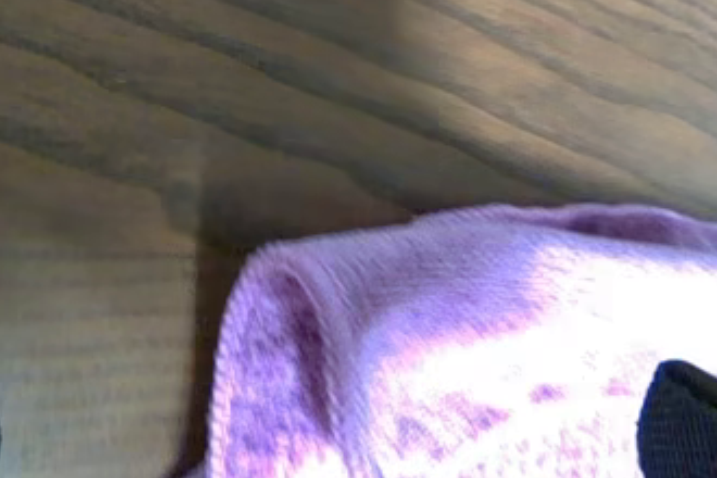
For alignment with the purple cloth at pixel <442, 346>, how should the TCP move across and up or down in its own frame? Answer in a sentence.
The sideways and vertical offset from the gripper's axis to the purple cloth at pixel <442, 346> is 2.8 cm right and 2.7 cm down.
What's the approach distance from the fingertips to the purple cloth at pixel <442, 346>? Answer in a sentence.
Along the tool axis, the purple cloth at pixel <442, 346> sits beyond the tool tip by 4.0 cm.
